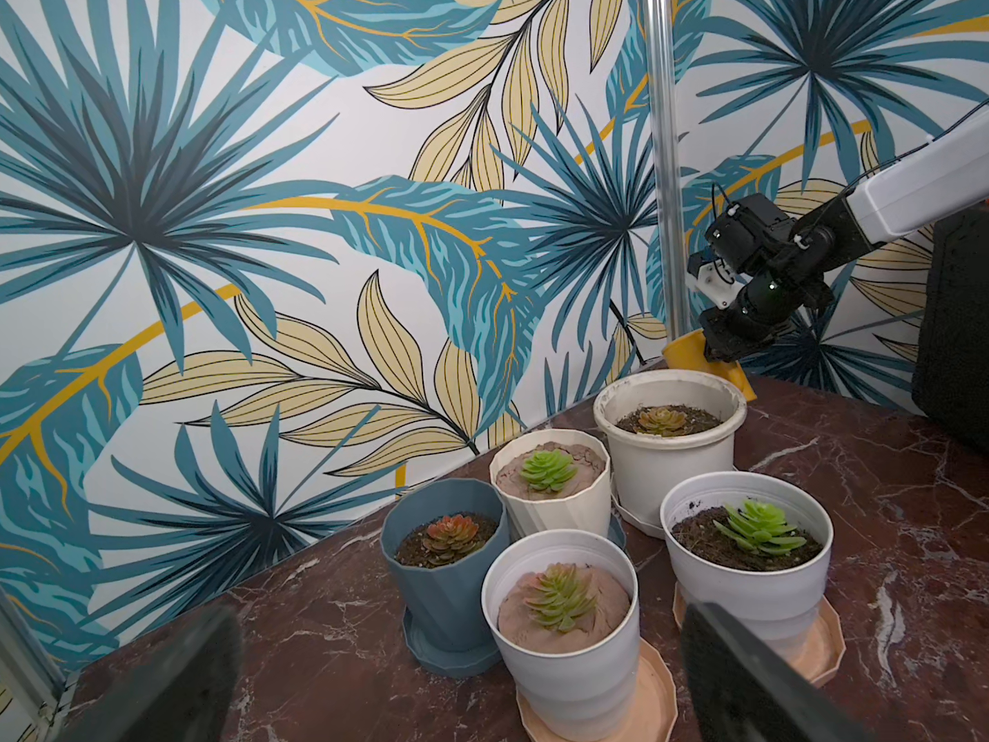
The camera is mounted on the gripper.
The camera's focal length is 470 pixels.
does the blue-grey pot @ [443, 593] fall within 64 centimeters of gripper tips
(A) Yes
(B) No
A

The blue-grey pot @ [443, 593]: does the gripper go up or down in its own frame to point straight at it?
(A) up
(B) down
B

